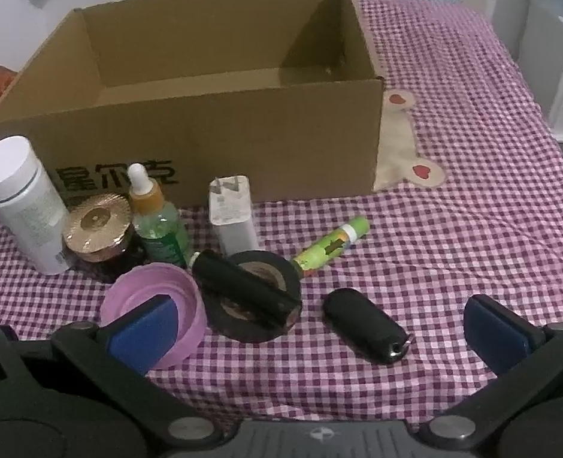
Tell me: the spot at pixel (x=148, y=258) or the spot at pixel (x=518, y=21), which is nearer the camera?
the spot at pixel (x=148, y=258)
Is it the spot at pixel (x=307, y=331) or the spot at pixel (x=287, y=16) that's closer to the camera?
the spot at pixel (x=307, y=331)
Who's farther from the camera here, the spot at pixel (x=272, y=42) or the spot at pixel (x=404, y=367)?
the spot at pixel (x=272, y=42)
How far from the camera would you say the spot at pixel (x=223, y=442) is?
5.7cm
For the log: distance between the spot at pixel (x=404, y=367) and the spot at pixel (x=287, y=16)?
36.2cm
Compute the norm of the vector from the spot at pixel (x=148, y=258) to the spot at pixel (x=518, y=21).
119.3cm
